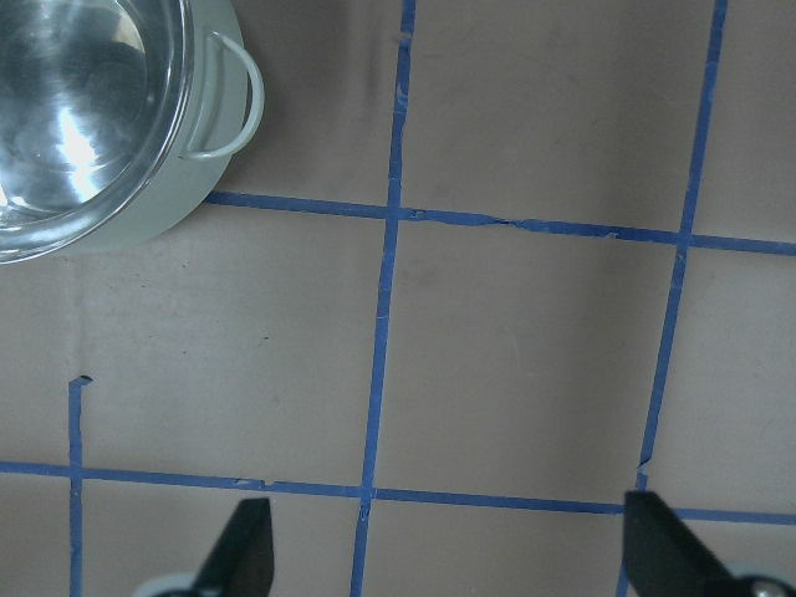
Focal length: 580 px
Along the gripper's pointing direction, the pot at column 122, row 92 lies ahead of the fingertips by 25.2 centimetres.
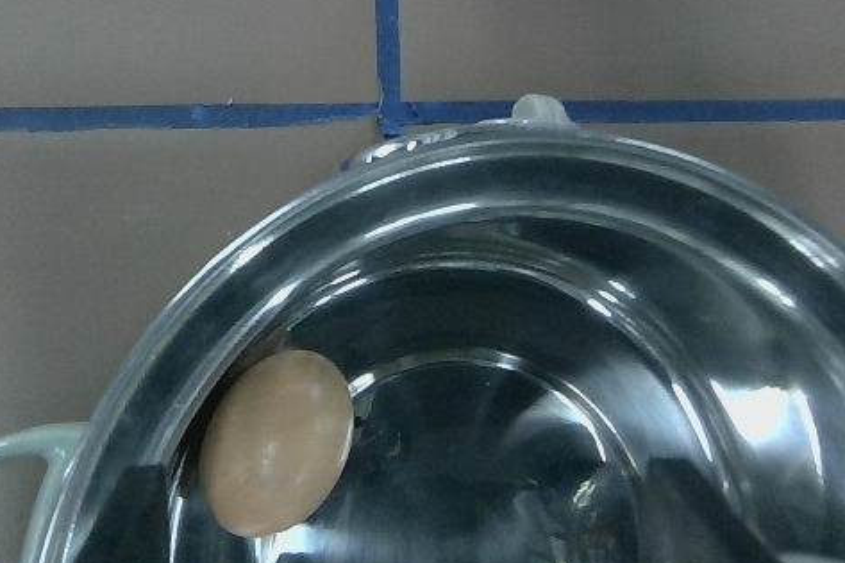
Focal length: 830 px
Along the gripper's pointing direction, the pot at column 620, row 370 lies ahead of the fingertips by 11.7 centimetres.
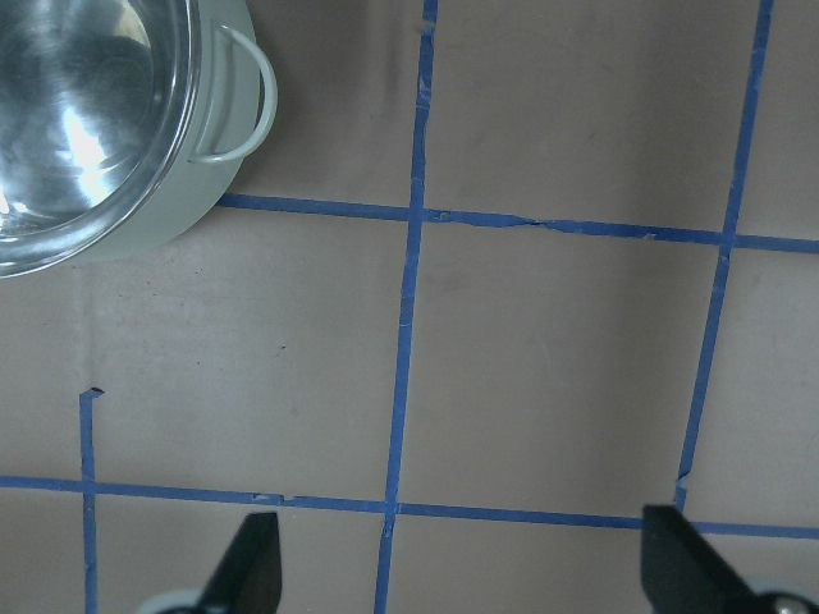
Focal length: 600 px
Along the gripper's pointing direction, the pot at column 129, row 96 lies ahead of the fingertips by 23.9 centimetres.
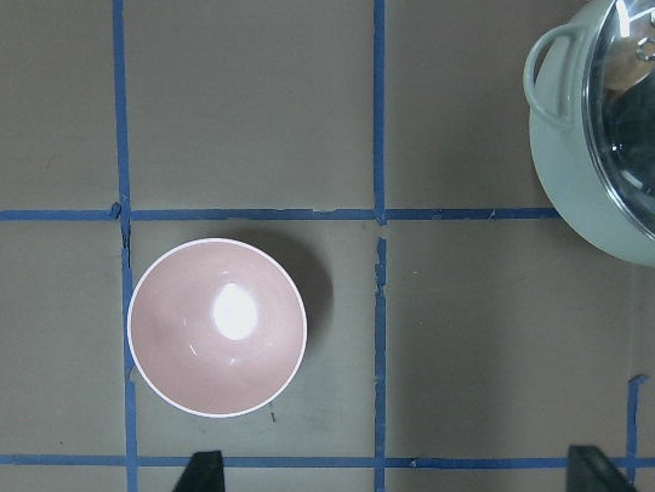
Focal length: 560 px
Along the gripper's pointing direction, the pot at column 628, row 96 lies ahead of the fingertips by 32.9 centimetres.
